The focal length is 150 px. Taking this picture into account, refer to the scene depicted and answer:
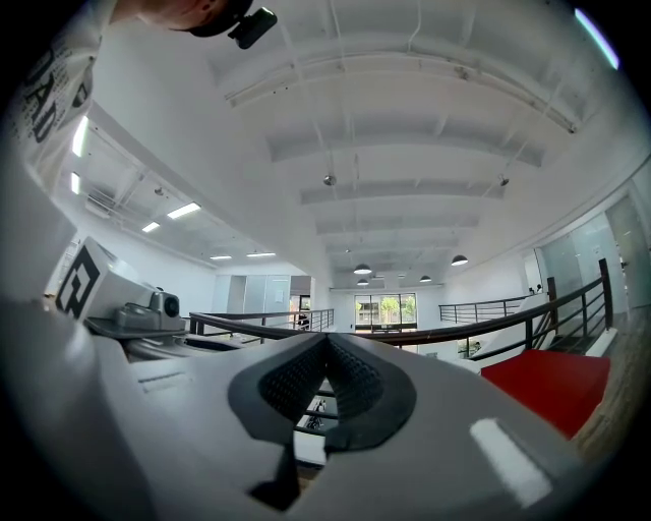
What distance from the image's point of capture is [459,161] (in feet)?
7.047

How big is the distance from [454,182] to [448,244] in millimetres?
3136

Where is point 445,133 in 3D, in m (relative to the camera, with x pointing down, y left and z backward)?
(-1.995, -1.866, -1.708)

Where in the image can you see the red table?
(549,392)

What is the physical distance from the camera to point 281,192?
2.807 m

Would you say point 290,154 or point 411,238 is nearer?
point 290,154

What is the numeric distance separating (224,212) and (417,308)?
26.035 ft

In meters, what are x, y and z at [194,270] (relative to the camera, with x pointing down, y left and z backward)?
(0.548, 5.842, -5.426)

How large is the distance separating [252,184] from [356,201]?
2478 millimetres

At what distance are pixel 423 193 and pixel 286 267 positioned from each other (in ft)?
17.219

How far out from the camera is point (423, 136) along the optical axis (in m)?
1.813

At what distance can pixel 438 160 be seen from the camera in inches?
88.90

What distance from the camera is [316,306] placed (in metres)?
5.860

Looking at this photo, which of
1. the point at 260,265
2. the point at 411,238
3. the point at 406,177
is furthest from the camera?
the point at 260,265

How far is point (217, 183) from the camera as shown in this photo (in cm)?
144.1

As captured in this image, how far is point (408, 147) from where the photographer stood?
1966 mm

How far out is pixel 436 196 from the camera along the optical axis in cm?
307.2

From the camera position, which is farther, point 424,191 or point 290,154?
point 424,191
